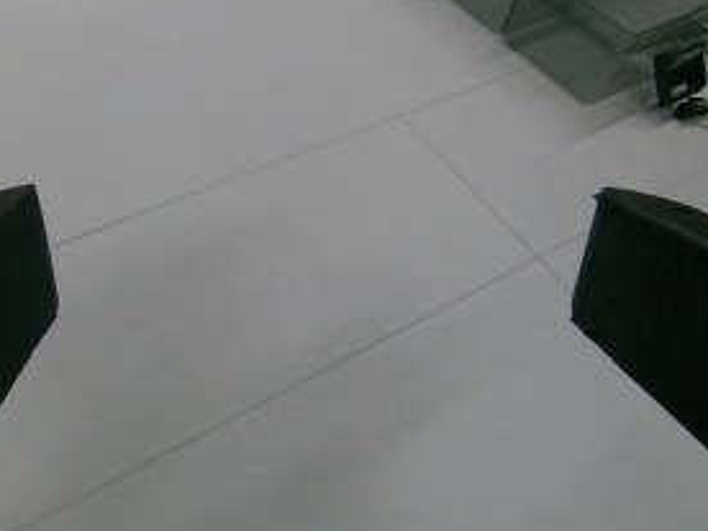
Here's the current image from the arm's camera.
Is the spot at column 114, row 478 nearer the camera than the box at column 619, row 26, or is it the reverse?
The spot at column 114, row 478
Tell me which of the spot at column 234, row 319 and the spot at column 293, row 42 sits nearer to the lens.
The spot at column 234, row 319
Find the depth of the spot at column 224, row 470. I need it in inches. Round it. Don't use digits.
Seven inches
distance camera the spot at column 175, row 493
I need it in inches. Round it. Don't use digits.
Six inches
